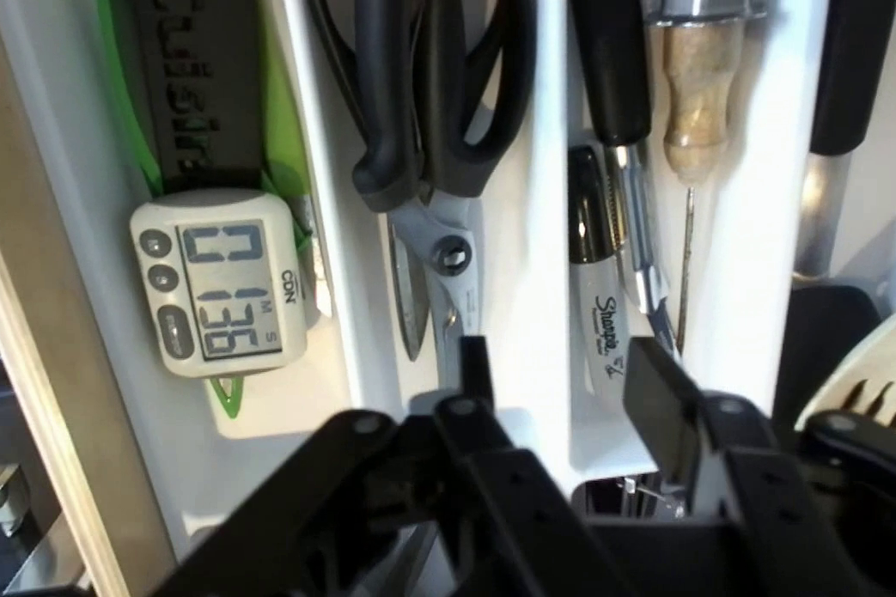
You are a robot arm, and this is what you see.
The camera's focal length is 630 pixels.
Which has fewer pixel columns between it and the image's right edge: the timer or the scissors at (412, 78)?
[A] the scissors
[B] the timer
[A] the scissors

Moving your eyes upward from the bottom of the picture, which do you hit first: the timer or the scissors?
[A] the timer
[B] the scissors
[A] the timer

Suppose the right side of the image were blacked out. Would the timer be hidden?
[A] no
[B] yes
[A] no

Rejecting the object shown lower in the frame, which of the scissors or the timer would be chosen?
[A] the scissors
[B] the timer
[A] the scissors

